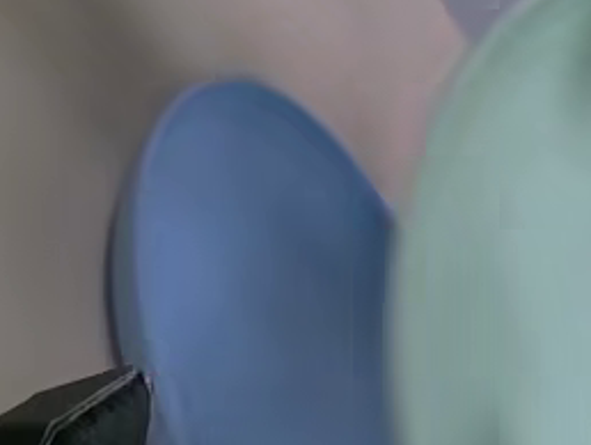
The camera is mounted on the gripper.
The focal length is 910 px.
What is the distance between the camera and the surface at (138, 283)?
23.8 centimetres
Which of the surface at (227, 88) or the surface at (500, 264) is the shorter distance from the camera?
the surface at (500, 264)
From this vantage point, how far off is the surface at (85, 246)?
24.7 centimetres
